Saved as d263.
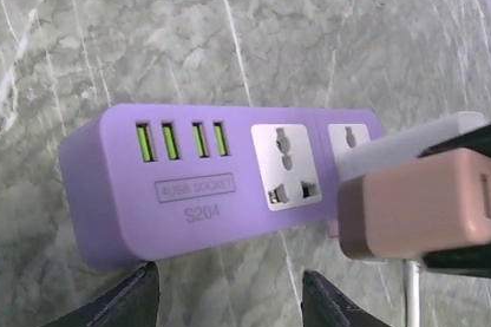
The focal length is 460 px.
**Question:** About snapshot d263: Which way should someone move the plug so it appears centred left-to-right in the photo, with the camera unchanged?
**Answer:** left

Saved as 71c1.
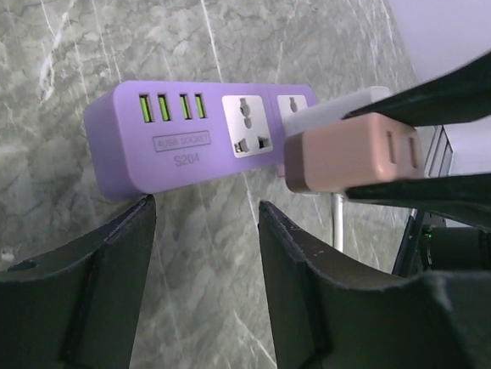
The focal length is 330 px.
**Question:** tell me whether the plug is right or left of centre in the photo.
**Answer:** right

